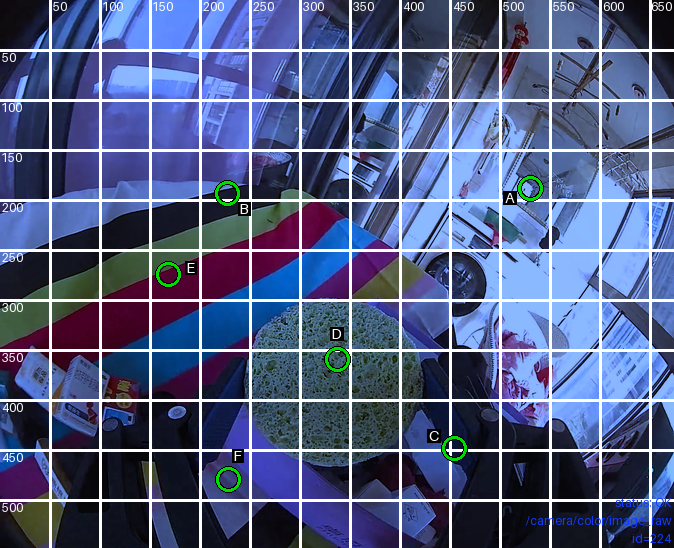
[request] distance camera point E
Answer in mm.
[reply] 287
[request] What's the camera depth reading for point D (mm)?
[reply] 101
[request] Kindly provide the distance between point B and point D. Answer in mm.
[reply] 314
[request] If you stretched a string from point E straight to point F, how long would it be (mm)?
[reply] 253
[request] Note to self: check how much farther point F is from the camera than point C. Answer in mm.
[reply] 116
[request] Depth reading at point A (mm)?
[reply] 1665
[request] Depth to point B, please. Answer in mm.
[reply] 324
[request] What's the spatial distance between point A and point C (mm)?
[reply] 2515
